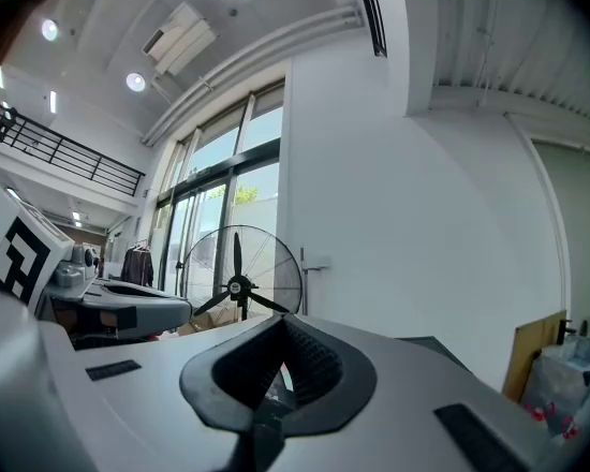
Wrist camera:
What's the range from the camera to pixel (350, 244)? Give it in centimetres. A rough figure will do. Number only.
99

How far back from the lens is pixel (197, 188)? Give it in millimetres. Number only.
2324

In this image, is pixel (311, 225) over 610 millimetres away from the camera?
Yes

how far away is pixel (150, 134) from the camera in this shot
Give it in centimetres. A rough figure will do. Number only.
295

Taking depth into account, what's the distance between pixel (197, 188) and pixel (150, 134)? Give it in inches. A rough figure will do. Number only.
119

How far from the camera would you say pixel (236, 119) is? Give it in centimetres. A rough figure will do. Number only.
249

